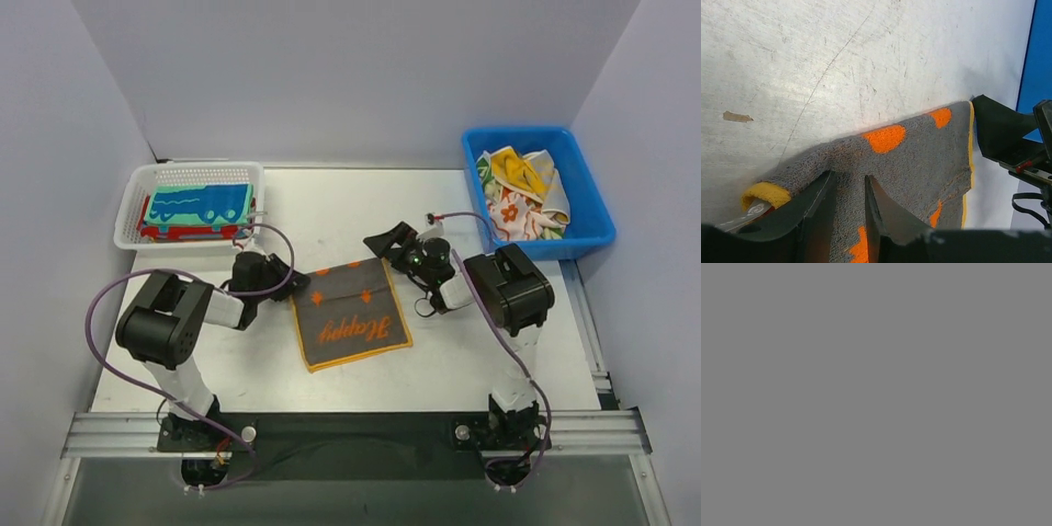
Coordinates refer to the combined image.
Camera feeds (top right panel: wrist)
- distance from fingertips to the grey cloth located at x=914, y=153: 3 inches
